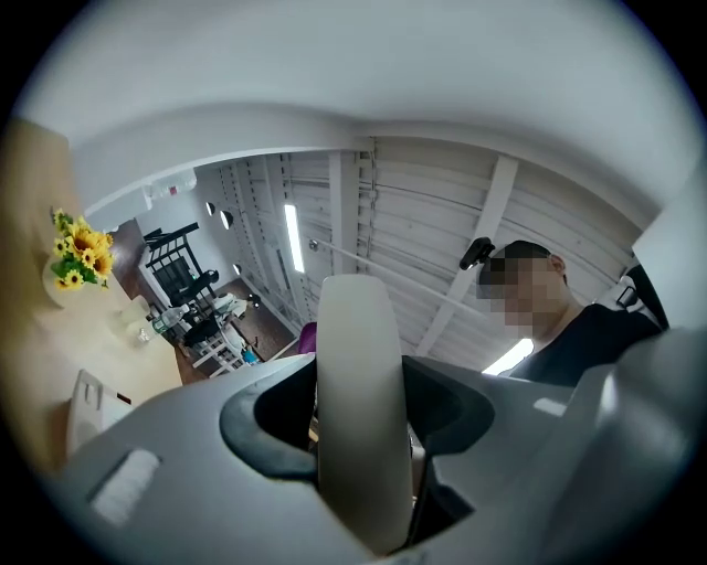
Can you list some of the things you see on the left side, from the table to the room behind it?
Yellow flowers, a clear bottle, a white device, a black metal frame

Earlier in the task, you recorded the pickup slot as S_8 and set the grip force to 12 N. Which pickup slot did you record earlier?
The pickup slot I recorded was S_8.

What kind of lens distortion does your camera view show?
Strong fisheye curve with dark corners

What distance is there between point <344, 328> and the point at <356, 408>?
0.04m

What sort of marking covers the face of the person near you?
The person's face is covered by a blocky, pixelated mosaic.

